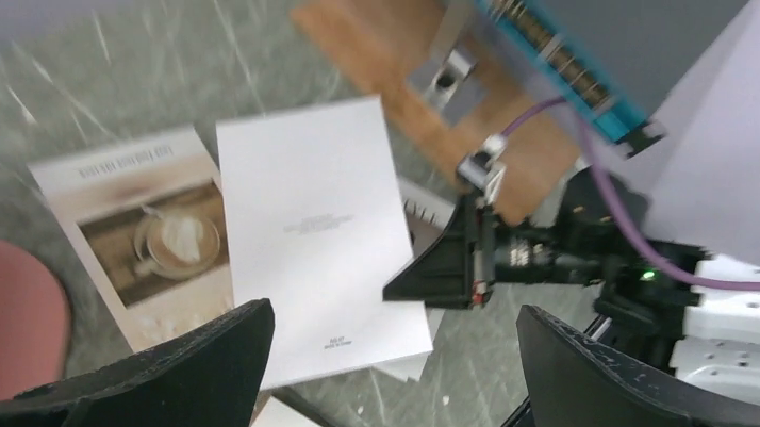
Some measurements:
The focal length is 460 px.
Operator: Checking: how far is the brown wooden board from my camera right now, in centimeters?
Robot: 66.9
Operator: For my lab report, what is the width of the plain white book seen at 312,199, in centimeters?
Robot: 17.3
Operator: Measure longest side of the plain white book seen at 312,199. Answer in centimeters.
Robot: 27.2
